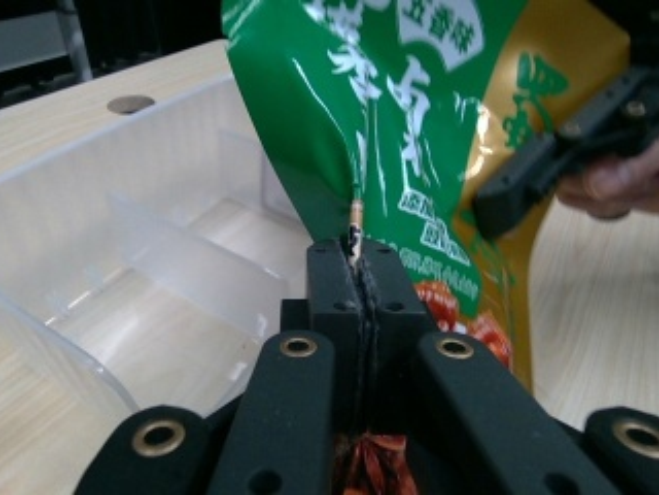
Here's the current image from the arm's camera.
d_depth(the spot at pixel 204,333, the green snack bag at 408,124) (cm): 10.6
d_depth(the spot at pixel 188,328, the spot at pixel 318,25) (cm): 12.5
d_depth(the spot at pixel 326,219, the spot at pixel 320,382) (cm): 8.8
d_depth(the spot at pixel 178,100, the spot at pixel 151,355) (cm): 3.8
